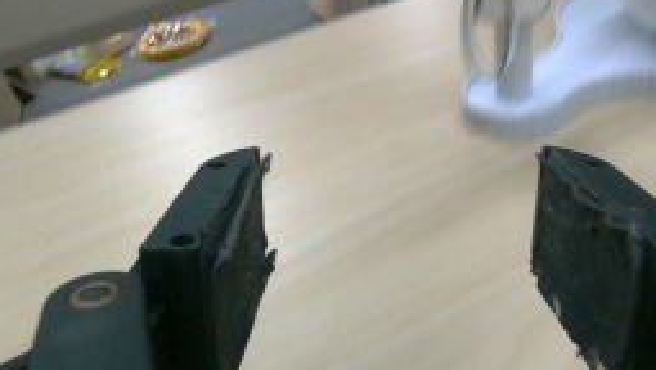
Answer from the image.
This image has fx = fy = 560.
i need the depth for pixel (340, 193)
28.0cm
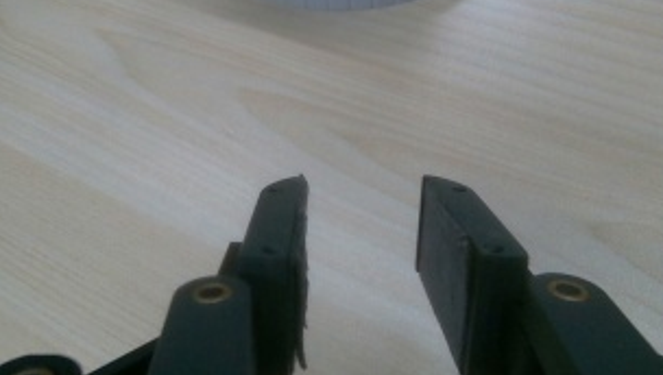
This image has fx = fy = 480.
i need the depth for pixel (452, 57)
19.9cm
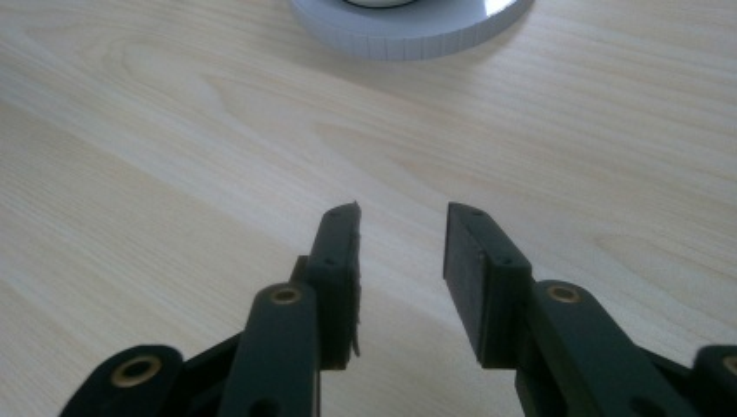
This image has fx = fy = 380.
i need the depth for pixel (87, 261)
18.6cm
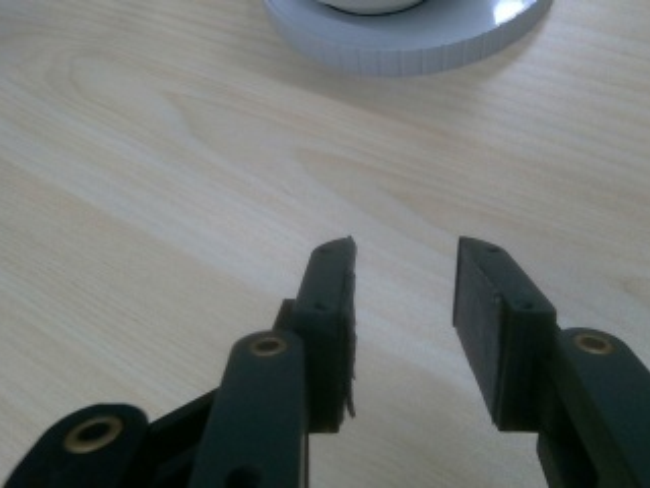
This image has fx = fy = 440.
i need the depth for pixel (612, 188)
16.7cm
